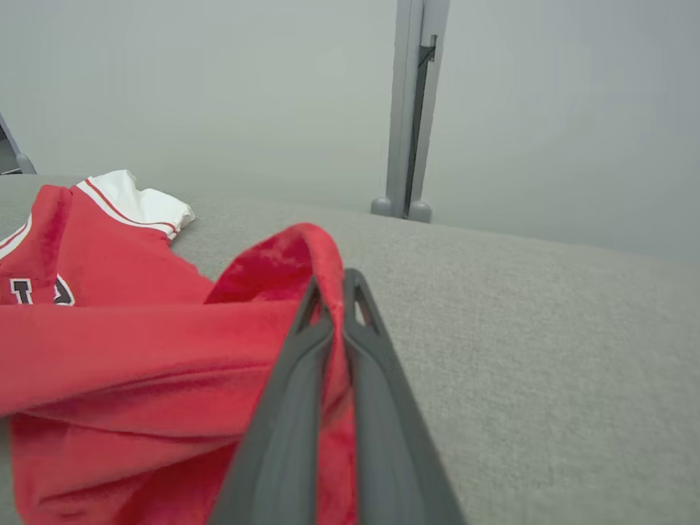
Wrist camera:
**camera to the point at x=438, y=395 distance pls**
19.1 centimeters

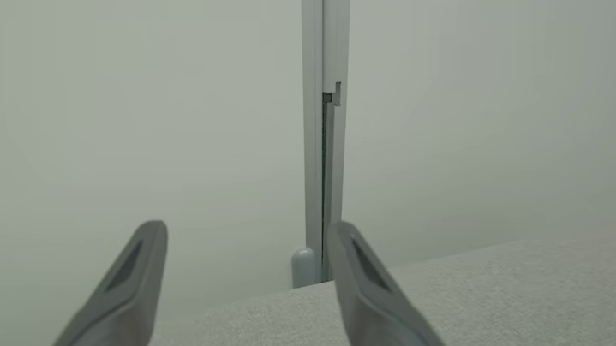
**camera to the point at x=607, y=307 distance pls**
35.1 centimeters

